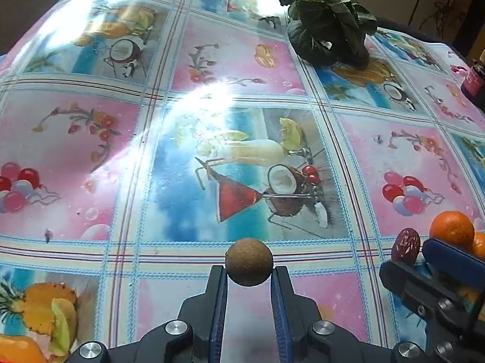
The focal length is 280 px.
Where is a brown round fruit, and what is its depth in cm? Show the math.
Pixel: (249, 260)
Edges: (249, 238), (249, 286)
Size in the image = 286 - 238 = 48 px
Real size ~ 2.1 cm
Distance = focal length * real size / size in the image = 280 * 2.1 / 48 = 12.2 cm
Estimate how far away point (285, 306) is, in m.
0.094
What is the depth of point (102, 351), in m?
0.063
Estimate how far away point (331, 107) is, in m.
0.242
